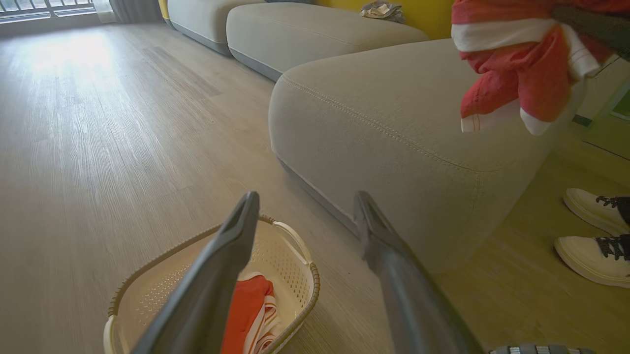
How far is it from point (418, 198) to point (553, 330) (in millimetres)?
479

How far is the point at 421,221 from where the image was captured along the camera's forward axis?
1.304 ft

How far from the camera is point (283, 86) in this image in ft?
1.934

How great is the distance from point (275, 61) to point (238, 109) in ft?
1.149

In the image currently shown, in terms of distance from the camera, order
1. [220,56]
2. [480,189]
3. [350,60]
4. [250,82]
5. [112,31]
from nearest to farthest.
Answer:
[480,189] → [350,60] → [250,82] → [220,56] → [112,31]

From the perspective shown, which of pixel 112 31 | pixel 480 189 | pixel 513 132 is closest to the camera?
pixel 480 189

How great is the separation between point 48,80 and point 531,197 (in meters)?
2.447

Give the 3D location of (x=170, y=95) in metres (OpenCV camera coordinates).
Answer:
(-0.739, -0.388, 1.237)

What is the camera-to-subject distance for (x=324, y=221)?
68.1 centimetres

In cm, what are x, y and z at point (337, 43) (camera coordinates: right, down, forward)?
(9.6, -50.7, 95.4)

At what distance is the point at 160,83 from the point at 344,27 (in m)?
1.057

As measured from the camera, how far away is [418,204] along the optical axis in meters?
0.390

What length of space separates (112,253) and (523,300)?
980mm

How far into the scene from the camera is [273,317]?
17.78 inches

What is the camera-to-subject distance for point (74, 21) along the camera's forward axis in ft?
7.671

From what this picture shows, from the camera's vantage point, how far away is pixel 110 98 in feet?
3.902

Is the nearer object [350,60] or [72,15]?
[350,60]

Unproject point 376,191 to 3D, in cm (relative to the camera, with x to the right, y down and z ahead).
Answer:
(11.6, 3.8, 44.6)

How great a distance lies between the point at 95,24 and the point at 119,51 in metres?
1.309

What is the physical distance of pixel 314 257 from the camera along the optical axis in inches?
23.36

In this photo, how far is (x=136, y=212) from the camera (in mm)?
664

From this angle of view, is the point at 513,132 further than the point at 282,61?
No

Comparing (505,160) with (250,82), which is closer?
(505,160)
